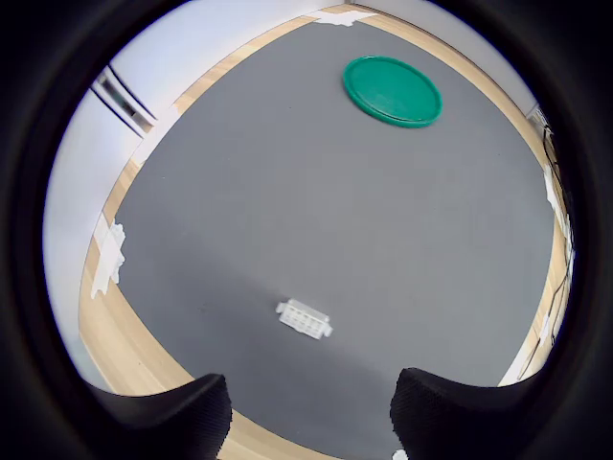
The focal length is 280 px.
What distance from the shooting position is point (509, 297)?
0.144 m

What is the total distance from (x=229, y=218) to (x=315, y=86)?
0.120 m

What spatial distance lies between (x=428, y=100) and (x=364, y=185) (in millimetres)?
104

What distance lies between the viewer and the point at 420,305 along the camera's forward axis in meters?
0.151

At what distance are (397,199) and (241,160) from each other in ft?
0.342

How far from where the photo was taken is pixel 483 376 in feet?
0.441

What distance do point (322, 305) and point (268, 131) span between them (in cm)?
12.0

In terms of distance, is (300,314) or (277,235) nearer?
(300,314)

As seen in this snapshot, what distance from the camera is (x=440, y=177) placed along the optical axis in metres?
0.163

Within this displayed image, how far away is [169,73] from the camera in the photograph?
0.148 metres

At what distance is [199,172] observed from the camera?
0.568ft

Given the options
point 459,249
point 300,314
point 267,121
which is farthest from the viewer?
point 267,121

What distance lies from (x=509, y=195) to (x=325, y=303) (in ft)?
0.588

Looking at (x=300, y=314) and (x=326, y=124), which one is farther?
(x=326, y=124)

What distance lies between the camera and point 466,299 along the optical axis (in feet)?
0.487

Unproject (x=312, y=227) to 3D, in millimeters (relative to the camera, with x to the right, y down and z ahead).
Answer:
(2, -6, 162)

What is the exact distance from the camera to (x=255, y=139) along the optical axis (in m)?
0.174

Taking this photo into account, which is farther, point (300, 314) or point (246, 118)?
point (246, 118)

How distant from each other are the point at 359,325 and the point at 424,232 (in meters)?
0.070

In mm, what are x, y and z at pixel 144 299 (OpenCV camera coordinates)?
(-127, 48, 162)

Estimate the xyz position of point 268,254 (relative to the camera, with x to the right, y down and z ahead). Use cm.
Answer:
(-2.4, 1.0, 16.1)

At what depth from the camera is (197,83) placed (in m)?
0.191

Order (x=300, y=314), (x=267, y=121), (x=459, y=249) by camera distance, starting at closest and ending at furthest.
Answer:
(x=300, y=314), (x=459, y=249), (x=267, y=121)
